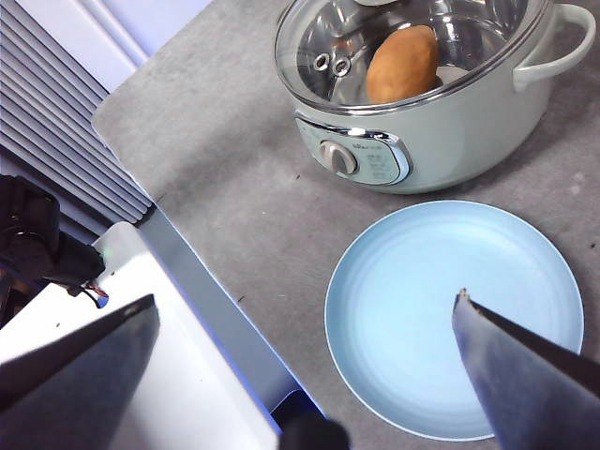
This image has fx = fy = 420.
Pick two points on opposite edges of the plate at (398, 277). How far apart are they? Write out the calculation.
True size: about 19.9 cm
Opposite edges: (360, 398), (535, 229)
Apparent size = sqrt((535 - 360)^2 + (398 - 229)^2) = 243 px
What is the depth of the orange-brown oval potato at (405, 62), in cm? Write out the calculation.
True size: about 6.5 cm
Opposite edges: (367, 72), (437, 55)
Apparent size = sqrt((437 - 367)^2 + (72 - 55)^2) = 72 px
Distance = focal length * true size / apparent size = 420 * 6.5 / 72 = 37.9 cm
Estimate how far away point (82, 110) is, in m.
1.39
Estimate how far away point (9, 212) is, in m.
0.42
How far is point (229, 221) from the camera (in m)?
0.51
